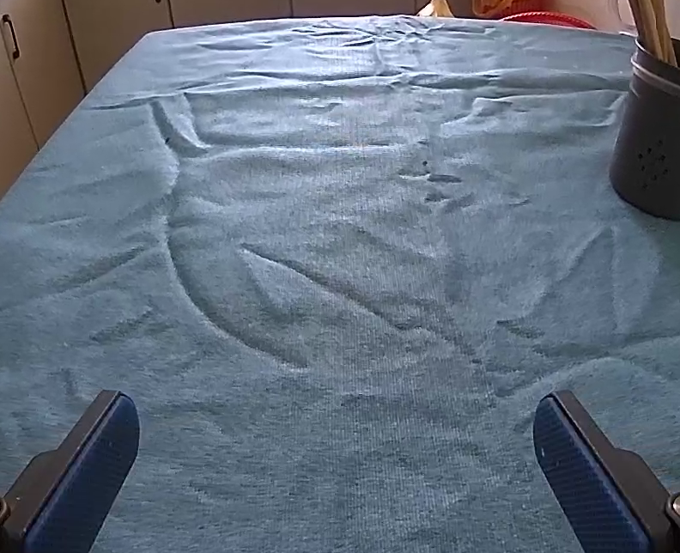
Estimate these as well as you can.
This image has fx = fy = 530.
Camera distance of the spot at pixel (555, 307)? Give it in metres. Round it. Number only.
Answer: 0.24
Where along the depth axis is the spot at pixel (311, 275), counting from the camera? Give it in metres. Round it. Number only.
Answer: 0.27
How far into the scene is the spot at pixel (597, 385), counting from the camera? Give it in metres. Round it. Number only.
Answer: 0.21
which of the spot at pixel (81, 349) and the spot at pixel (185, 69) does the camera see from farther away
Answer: spot at pixel (185, 69)
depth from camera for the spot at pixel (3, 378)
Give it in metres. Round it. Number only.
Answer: 0.21
